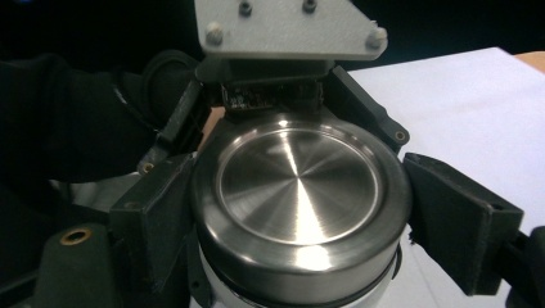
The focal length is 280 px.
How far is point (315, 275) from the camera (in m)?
0.064
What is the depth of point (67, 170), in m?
0.311
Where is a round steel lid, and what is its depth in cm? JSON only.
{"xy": [301, 202], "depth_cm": 7.8}
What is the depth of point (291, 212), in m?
0.076
